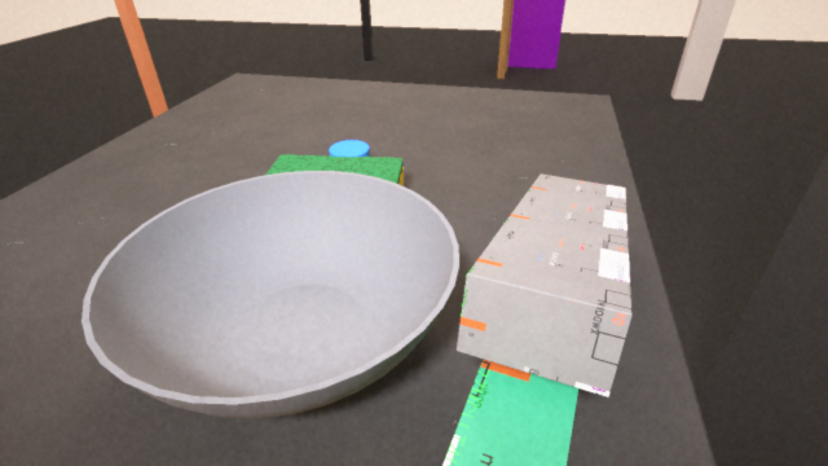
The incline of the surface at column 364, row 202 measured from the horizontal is 63 degrees.
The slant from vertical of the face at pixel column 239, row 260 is 45 degrees.
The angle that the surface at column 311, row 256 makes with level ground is 37 degrees.
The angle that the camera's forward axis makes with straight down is 55 degrees.
